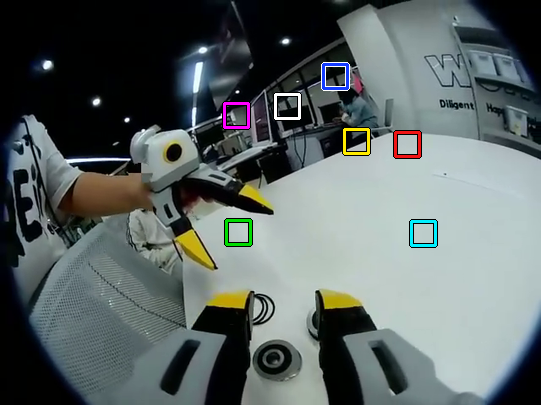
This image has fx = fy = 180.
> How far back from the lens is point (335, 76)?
That's 276cm.
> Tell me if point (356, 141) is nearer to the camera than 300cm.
yes
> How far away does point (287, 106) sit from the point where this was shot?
It's roughly 405cm from the lens.
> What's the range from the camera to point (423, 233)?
Roughly 19cm from the viewpoint.
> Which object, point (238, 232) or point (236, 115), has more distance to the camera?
Point (236, 115) is the farther one.
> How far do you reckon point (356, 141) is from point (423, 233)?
Just about 198cm.
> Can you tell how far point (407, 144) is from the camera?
Depth: 57cm.
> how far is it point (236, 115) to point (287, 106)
140cm
